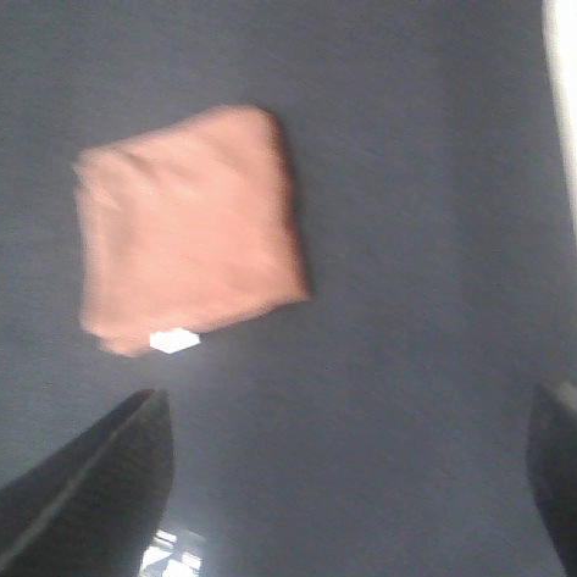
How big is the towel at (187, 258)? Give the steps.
Real size: about 16.9 cm
Endpoints: (168, 128), (199, 331)
Size in pixels = sqrt((199 - 168)^2 + (331 - 128)^2) = 205 px
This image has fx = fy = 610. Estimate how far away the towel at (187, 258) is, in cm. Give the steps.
Depth = focal length * real size / size in pixels = 610 * 16.9 / 205 = 50.3 cm
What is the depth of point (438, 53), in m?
0.459
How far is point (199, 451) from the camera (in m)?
0.458
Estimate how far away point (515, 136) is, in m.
0.436
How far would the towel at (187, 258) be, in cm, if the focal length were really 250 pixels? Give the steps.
Depth = focal length * real size / size in pixels = 250 * 16.9 / 205 = 20.6 cm
